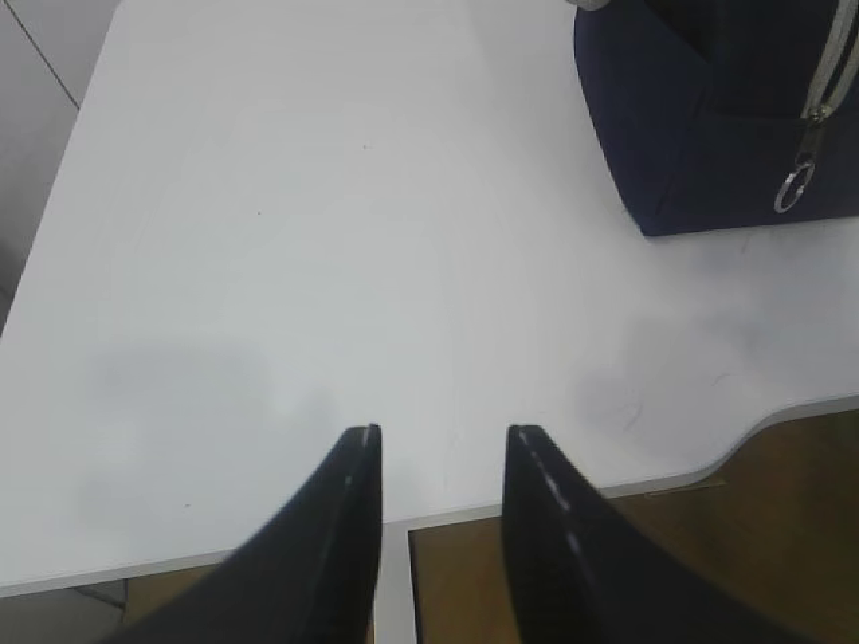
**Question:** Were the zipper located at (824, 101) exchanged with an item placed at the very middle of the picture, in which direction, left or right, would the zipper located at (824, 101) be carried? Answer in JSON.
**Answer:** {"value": "left"}

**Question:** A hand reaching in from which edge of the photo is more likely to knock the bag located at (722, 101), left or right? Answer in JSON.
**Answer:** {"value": "right"}

